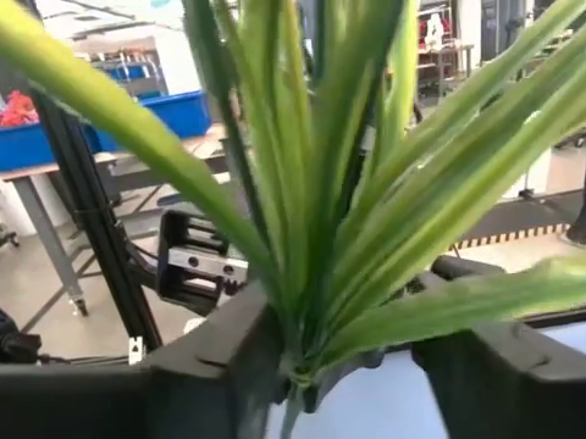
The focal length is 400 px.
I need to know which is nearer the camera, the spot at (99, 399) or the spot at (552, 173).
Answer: The spot at (99, 399).
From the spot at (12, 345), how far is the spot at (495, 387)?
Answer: 783 mm.
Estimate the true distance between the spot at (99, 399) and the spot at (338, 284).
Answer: 62 mm.
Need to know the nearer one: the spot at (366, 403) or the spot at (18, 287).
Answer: The spot at (366, 403).
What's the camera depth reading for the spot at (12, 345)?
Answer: 652 mm.
